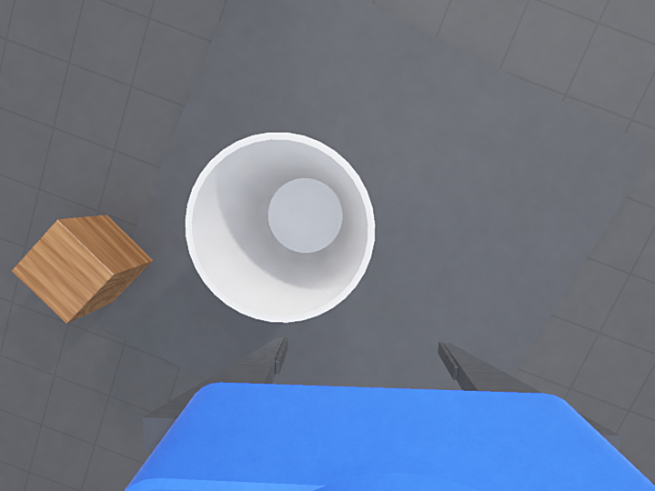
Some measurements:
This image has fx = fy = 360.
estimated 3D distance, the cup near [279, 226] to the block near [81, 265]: 0.137 meters.
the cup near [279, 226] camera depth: 0.281 meters.
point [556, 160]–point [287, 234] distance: 0.207 meters.
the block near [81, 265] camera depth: 0.244 meters.
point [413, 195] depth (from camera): 0.276 meters.
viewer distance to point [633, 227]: 0.272 meters.
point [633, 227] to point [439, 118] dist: 0.167 meters.
